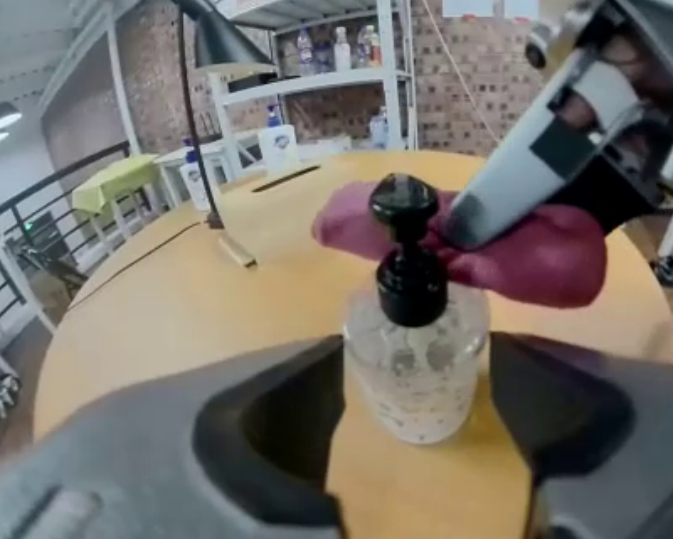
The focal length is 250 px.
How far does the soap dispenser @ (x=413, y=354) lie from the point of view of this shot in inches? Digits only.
3.6
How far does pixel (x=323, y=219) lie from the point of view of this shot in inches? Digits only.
4.8
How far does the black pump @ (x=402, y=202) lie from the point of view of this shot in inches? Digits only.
2.5
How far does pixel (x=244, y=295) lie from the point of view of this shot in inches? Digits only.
12.9
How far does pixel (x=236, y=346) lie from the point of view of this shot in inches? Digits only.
10.7
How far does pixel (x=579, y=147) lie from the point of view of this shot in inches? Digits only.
2.1
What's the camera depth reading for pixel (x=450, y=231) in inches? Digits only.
4.2
